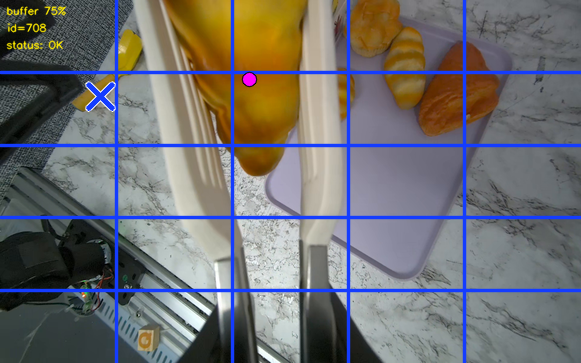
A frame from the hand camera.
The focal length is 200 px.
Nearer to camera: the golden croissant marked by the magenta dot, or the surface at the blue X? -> The golden croissant marked by the magenta dot.
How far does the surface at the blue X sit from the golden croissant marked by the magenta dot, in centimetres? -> 56.9 cm.
